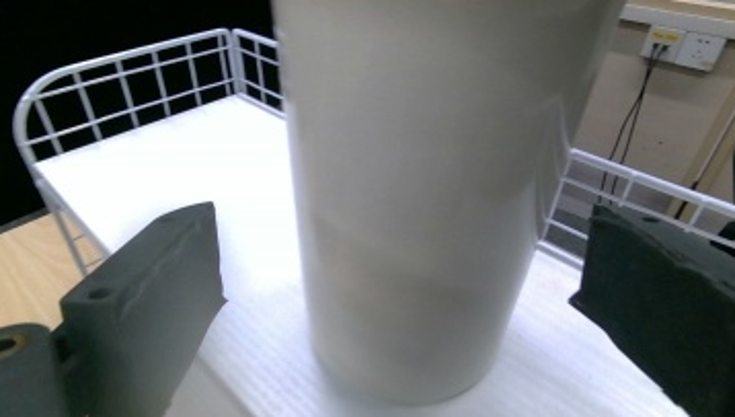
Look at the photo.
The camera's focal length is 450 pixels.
Input: How far does the spot at (181, 169) lie from the point of view of this shot? (in mm)
Output: 266
Input: between point (697, 72) and the tumbler at (419, 159) which is further from camera
Output: point (697, 72)
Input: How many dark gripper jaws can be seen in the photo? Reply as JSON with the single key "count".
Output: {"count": 2}
Input: Tell me the distance from the camera to point (426, 185). (in mm)
Output: 100
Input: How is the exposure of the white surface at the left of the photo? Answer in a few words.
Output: Very bright and washed out
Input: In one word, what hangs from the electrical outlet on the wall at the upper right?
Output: Cables
